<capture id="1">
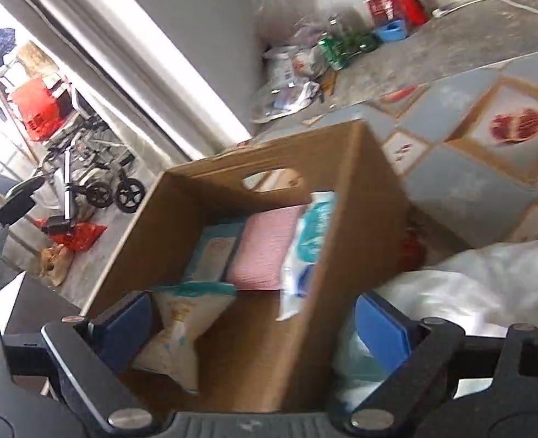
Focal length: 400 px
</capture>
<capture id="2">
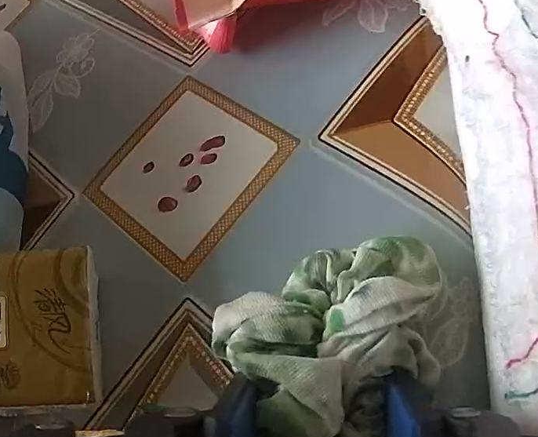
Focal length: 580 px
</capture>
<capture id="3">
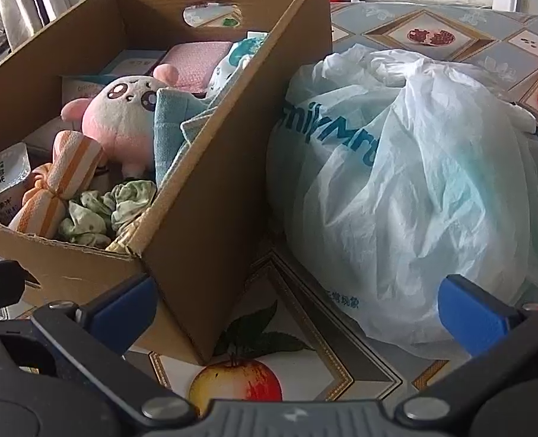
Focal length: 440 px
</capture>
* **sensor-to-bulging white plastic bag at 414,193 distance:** 21.3 cm
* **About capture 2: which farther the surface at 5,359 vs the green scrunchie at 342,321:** the surface at 5,359
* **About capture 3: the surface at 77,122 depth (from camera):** 37.9 cm
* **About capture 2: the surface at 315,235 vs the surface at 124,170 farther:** the surface at 124,170
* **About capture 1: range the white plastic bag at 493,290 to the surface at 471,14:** 157.5 cm
